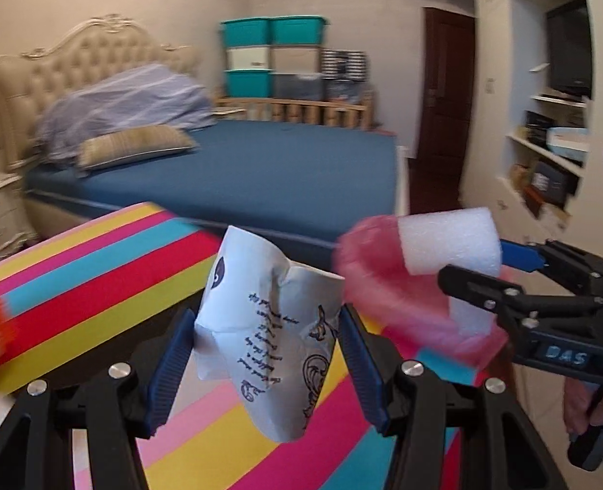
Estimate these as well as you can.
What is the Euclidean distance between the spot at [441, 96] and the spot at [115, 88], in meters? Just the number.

3.44

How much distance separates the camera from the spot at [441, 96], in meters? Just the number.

3.08

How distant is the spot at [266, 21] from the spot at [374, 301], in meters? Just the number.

3.46

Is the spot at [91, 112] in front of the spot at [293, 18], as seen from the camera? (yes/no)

yes

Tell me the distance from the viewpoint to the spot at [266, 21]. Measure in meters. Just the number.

2.63

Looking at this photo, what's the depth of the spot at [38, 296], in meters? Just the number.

0.25

